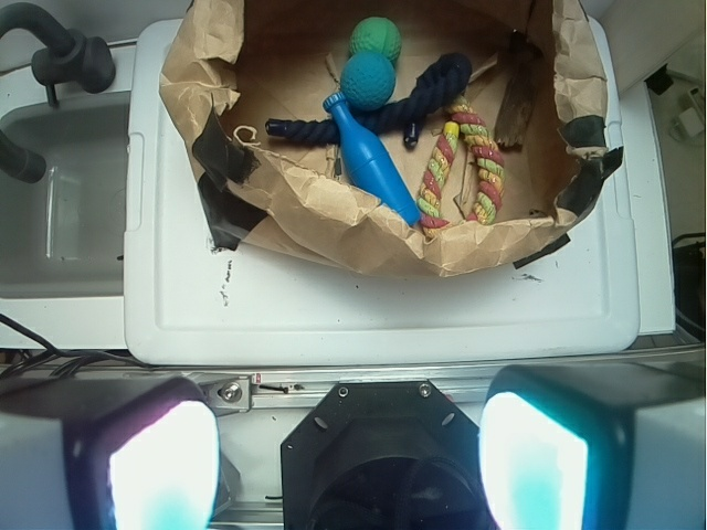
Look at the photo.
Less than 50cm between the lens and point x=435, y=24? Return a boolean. true
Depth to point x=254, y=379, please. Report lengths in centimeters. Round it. 30cm
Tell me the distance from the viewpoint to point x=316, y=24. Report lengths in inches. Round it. 11in
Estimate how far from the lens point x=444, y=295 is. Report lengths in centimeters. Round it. 29cm
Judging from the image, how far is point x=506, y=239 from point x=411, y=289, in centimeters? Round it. 11cm
